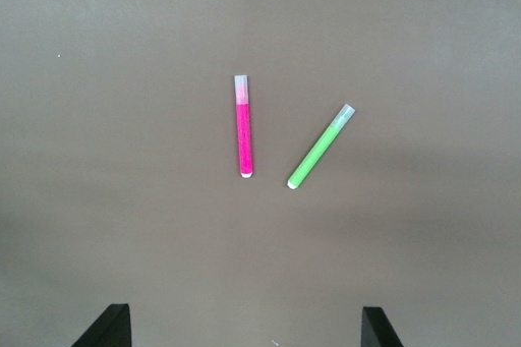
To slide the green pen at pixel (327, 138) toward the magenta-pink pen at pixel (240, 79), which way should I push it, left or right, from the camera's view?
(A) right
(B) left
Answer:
(B)
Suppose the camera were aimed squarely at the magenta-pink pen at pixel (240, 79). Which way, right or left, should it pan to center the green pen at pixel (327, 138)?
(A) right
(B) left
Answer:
(A)
